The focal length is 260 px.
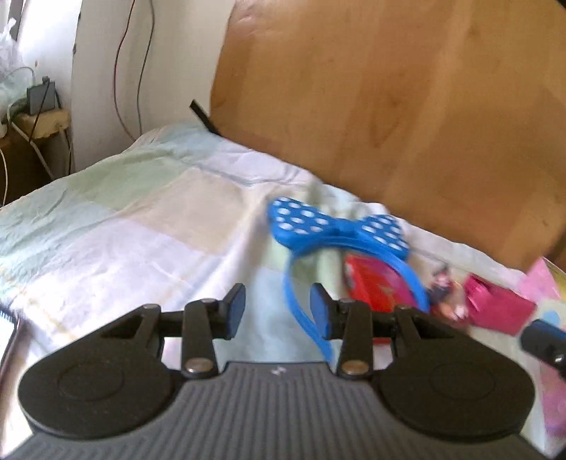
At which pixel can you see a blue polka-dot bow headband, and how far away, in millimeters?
[336, 226], 267 millimeters

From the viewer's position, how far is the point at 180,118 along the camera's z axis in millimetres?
460

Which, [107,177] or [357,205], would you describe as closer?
[107,177]

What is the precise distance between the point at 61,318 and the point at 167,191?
20.4 centimetres

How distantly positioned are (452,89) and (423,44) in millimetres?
75

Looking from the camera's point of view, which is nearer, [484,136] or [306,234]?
[306,234]

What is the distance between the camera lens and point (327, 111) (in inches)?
14.22

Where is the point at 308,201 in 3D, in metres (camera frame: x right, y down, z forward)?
(0.040, -0.032, 0.326)

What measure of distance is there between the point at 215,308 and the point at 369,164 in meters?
0.350

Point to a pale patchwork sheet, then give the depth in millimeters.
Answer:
(124, 212), 254 millimeters

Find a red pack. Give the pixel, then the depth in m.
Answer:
(368,283), 0.216 m

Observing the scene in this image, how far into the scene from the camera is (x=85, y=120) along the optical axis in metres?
0.397

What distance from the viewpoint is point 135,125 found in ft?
1.588

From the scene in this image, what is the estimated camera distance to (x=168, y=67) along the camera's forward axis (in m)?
0.408

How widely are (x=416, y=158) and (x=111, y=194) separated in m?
0.421

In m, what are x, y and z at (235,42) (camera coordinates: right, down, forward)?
(-0.068, -0.299, 0.348)

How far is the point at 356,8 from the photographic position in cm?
26.3

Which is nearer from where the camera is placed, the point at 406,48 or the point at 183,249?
the point at 183,249

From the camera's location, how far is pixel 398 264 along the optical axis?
9.38 inches

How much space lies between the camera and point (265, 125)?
0.409 meters
